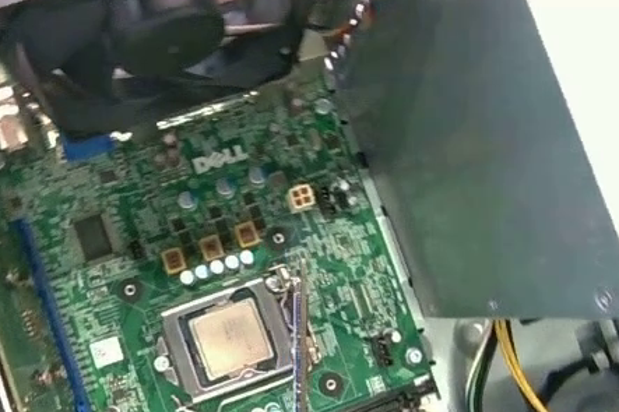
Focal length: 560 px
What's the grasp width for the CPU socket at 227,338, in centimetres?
Roughly 6 cm

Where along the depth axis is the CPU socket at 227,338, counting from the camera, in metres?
Roughly 0.26 m

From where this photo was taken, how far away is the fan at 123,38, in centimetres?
Roughly 16 cm

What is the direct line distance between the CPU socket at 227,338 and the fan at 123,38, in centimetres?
Roughly 14 cm

